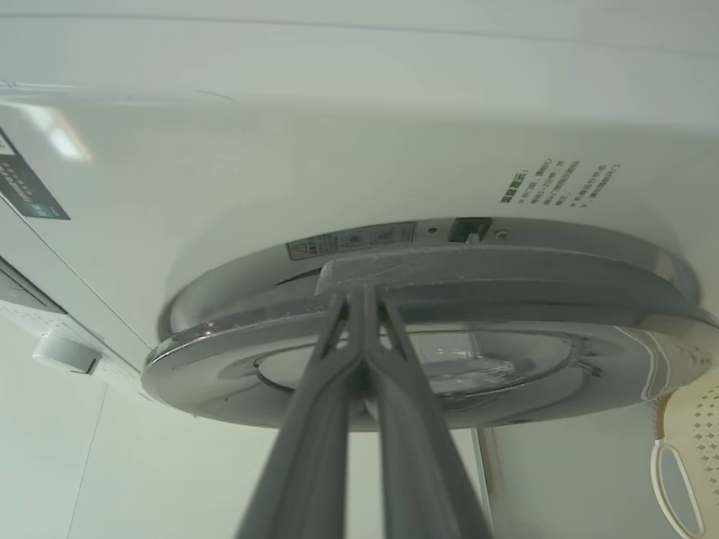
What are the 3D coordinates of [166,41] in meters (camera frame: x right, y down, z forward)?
(-0.061, -0.072, 0.126)

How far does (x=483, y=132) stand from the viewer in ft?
0.431

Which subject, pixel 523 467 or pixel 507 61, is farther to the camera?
pixel 523 467

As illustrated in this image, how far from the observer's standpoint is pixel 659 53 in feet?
0.457

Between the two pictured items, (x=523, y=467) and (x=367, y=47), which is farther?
(x=523, y=467)

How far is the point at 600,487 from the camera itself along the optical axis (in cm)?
71.5

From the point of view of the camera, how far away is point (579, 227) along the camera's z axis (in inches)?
6.67

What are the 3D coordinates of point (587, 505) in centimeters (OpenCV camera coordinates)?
(39.7, 41.1, 73.3)

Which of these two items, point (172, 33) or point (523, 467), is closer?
point (172, 33)

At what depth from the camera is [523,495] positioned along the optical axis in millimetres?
905

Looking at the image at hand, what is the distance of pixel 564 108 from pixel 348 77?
2.61 inches

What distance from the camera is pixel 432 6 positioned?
0.431 feet

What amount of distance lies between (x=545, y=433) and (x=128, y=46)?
0.966 meters

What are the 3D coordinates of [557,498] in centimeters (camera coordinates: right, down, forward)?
(37.7, 43.6, 80.4)

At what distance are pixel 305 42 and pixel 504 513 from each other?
43.29 inches

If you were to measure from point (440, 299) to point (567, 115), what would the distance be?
6.9 centimetres

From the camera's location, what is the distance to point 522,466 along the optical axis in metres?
0.928

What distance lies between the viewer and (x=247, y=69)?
0.123m

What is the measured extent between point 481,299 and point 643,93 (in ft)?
0.275

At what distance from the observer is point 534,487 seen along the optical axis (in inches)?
34.51
